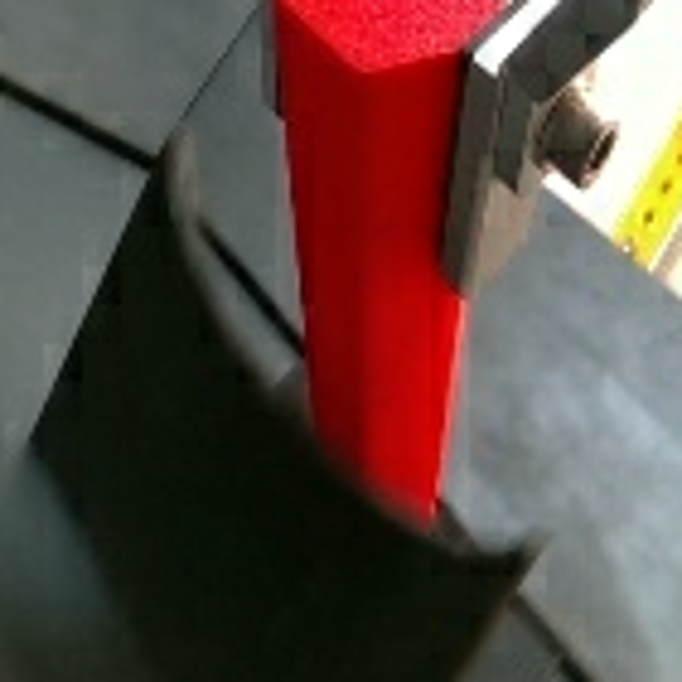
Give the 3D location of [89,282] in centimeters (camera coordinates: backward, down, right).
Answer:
(-31.3, -1.8, -10.4)

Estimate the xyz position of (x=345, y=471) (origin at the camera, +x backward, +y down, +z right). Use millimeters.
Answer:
(-158, 20, 1)

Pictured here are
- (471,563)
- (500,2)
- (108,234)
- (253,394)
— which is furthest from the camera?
(108,234)

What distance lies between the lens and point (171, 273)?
18.6 centimetres

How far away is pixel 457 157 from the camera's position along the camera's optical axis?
0.392ft

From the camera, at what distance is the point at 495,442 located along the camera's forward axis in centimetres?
40.3

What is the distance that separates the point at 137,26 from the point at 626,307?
1.137ft

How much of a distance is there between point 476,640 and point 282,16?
89 mm

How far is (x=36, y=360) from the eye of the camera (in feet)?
0.787

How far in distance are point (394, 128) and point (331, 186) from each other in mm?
17

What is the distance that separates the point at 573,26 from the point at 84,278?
0.253 m

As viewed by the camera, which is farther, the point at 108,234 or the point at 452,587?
the point at 108,234

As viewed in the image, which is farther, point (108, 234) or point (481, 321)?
point (481, 321)

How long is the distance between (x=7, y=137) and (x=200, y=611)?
0.279 m

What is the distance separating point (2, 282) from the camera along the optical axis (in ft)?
0.859

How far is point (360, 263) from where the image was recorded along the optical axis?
0.134 meters

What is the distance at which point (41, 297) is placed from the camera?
276 millimetres

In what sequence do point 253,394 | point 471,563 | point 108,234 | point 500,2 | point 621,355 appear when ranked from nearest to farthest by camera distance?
point 500,2 < point 471,563 < point 253,394 < point 108,234 < point 621,355

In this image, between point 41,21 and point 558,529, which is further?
point 41,21

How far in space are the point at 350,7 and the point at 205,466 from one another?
0.300 ft

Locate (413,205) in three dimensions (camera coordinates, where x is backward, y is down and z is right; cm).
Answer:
(-12.8, -1.7, 1.2)

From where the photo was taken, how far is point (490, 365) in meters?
0.429

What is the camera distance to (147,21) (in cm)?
51.6
